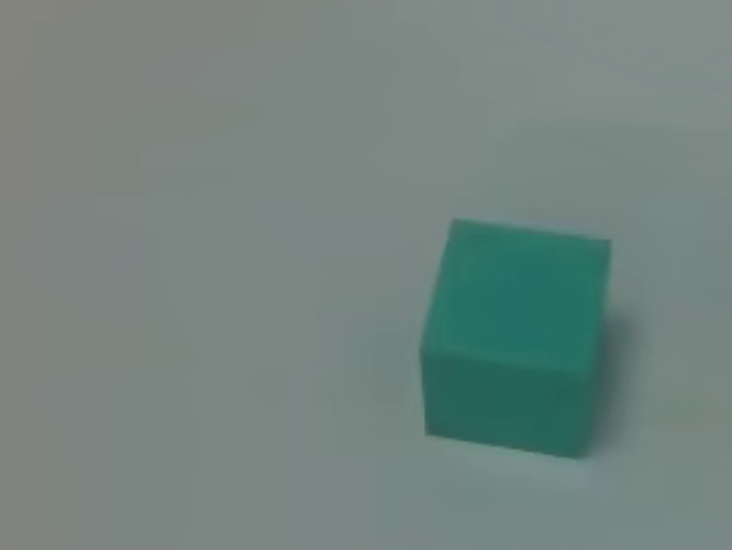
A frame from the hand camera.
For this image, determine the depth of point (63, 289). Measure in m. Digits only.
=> 0.455
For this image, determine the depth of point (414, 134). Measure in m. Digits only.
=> 0.485
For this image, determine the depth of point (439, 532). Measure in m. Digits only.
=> 0.401
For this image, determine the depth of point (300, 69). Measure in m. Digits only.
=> 0.504
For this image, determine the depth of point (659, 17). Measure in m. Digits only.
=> 0.512
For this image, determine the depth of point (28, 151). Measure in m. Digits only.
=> 0.488
